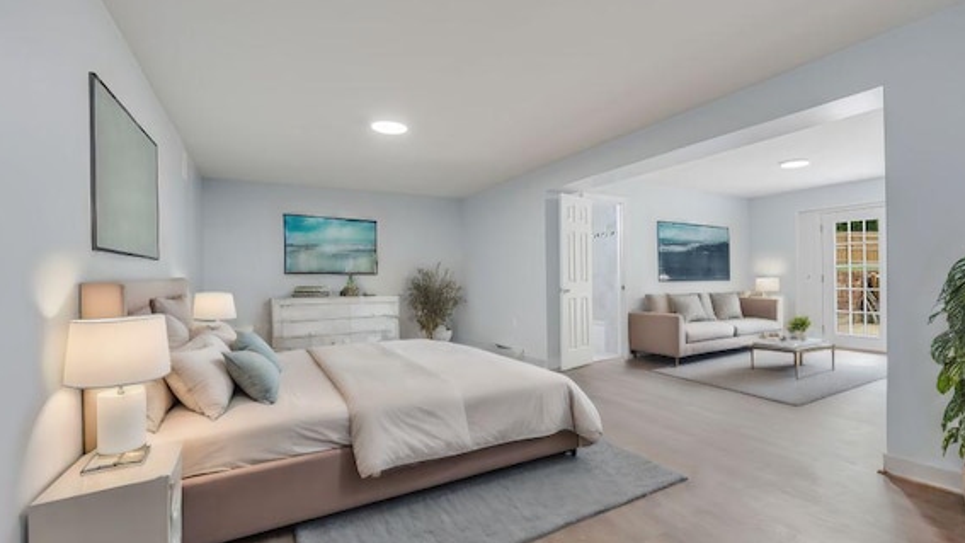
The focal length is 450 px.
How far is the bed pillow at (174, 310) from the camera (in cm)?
277.0
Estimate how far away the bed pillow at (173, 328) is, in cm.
249.3
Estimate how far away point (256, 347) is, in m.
2.711
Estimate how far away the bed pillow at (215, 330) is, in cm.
323.9
